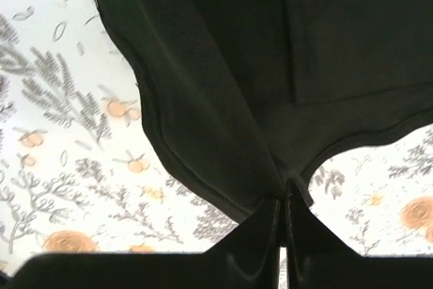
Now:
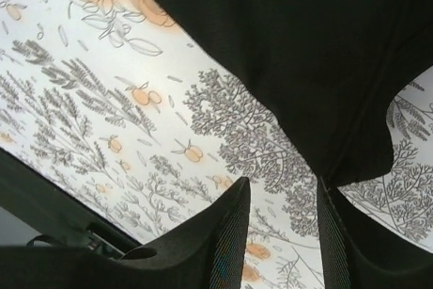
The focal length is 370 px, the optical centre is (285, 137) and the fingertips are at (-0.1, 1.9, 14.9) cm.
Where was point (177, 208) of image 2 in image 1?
[72, 210]
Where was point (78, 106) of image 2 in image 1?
[9, 92]
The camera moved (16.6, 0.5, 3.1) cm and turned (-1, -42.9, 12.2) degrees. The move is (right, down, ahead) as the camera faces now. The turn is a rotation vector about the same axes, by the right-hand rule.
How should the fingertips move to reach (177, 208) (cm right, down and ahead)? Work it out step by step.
Match in image 1: (72, 210)
Lens distortion: small
Without the rotation = (72, 210) rotated by (1, 42.9, -12.2) degrees = (386, 206)
Shift in x = 386 - 177 = 209 px
Pixels from centre = 386 - 285 = 101 px
Depth = (focal length · move right - pixels from centre · move ahead) / shift = (370 · 16.6 - 101 · 3.1) / 209 = (6142 - 313.1) / 209 = 5828.9 / 209 = 27.9 cm
Right of the camera = (x - centre x) · depth / focal length = (177 - 285) · 27.9 / 370 = -8.1 cm
Down from the camera = (y - centre y) · depth / focal length = (208 - 137) · 27.9 / 370 = 5.4 cm
Offset = (right, down, depth) - fingertips = (-8.1, 5.4, 27.9) - (-0.1, 1.9, 14.9) = (-8.0, 3.5, 13.0) cm
Is that point where the fingertips would close? no
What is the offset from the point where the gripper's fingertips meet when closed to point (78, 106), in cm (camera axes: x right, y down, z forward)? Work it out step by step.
Match in image 1: (9, 92)
Lens distortion: small
Without the rotation = (9, 92) rotated by (1, 42.9, -12.2) degrees = (320, 116)
Shift in x = 320 - 78 = 242 px
Pixels from centre = 320 - 285 = 35 px
Depth = (focal length · move right - pixels from centre · move ahead) / shift = (370 · 16.6 - 35 · 3.1) / 242 = (6142 - 108.5) / 242 = 6033.5 / 242 = 24.9 cm
Right of the camera ≈ -14.1 cm
Down from the camera ≈ -2.1 cm
Offset = (right, down, depth) - fingertips = (-14.1, -2.1, 24.9) - (-0.1, 1.9, 14.9) = (-14.0, -4.0, 10.0) cm
Is that point where the fingertips would close? no
